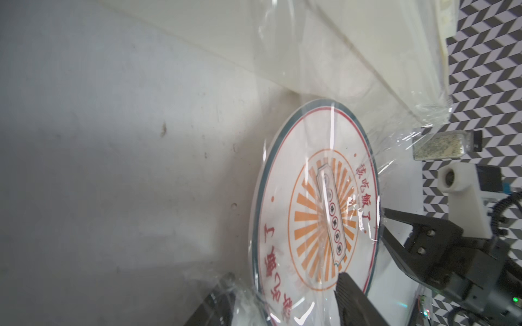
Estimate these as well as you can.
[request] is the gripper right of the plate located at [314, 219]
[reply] No.
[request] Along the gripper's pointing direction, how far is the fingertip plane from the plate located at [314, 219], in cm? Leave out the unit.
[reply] 5.2
